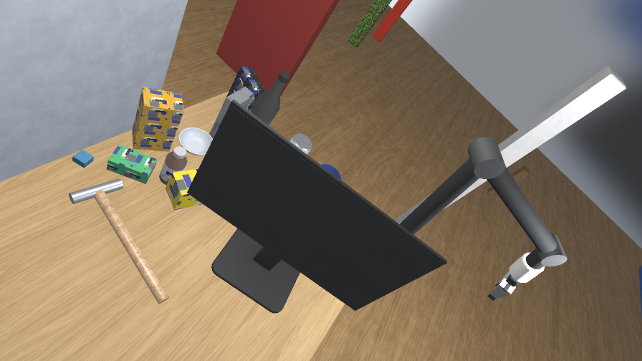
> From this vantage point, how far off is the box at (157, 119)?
Approx. 915 millimeters
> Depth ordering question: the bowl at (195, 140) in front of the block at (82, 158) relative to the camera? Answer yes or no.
No
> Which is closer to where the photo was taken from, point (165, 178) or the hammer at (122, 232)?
The hammer at (122, 232)
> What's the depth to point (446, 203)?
Approx. 766 millimeters
